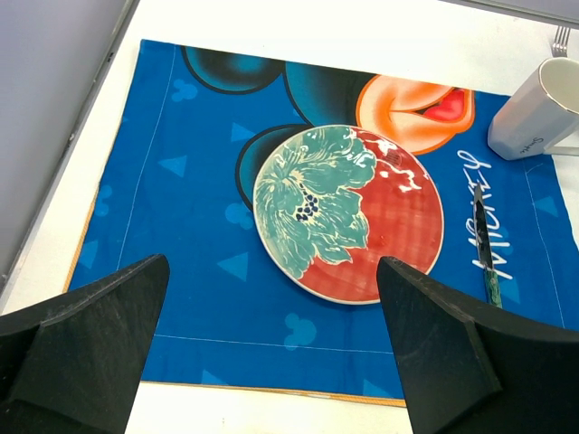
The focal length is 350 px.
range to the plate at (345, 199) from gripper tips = 27.8 cm
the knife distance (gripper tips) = 36.2 cm
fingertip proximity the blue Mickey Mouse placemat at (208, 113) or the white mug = the blue Mickey Mouse placemat
